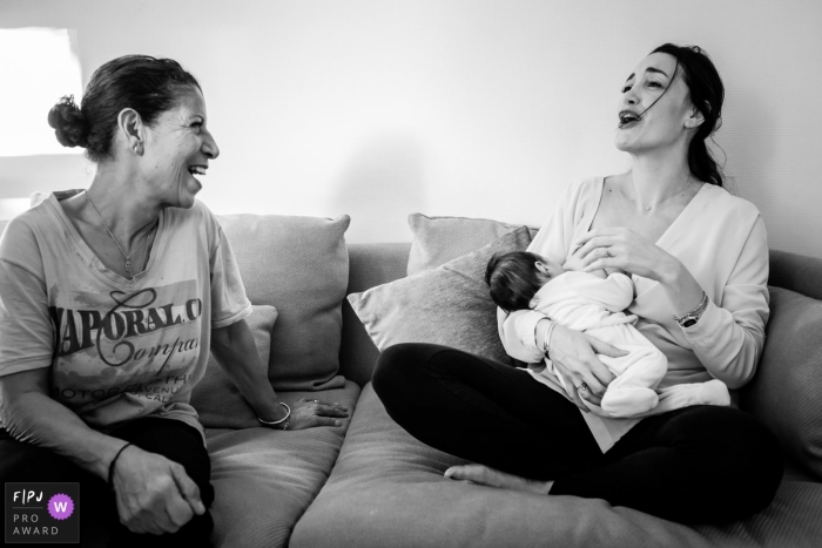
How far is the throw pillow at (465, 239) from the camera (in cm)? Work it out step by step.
Opposite edges: (408, 224), (520, 226)
Physical span: about 34.2 cm
Span in pixels = sqrt((520 - 408)^2 + (226 - 224)^2) = 112 px
Focal length: about 670 px
Distance = focal length * physical span / span in pixels = 670 * 34.2 / 112 = 204.6 cm
